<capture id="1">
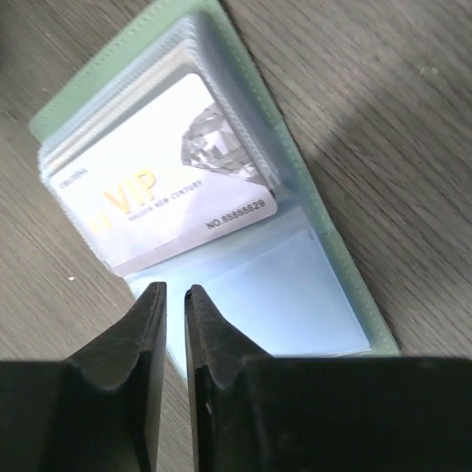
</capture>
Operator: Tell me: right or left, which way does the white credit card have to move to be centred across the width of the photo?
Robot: right
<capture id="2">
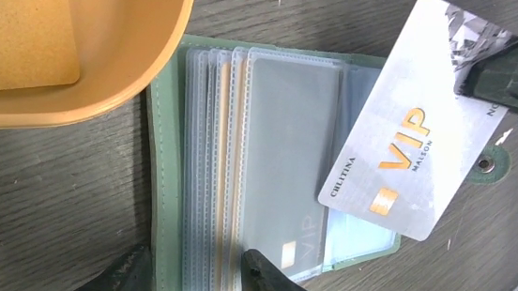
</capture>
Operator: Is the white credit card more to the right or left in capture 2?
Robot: right
